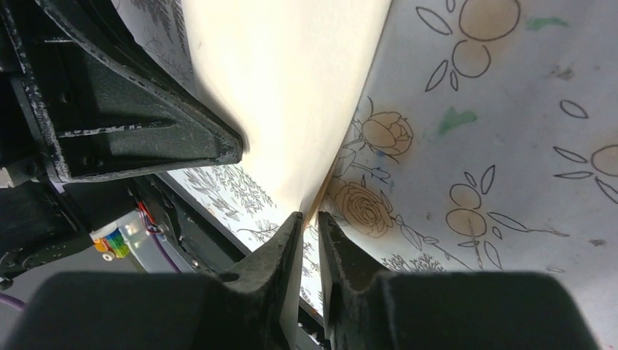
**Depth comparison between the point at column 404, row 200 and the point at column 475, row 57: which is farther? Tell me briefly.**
It's the point at column 404, row 200.

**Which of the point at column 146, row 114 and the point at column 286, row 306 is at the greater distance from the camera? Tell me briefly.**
The point at column 146, row 114 lies farther out.

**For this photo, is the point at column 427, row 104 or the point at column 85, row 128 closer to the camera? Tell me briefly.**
The point at column 427, row 104 is closer to the camera.

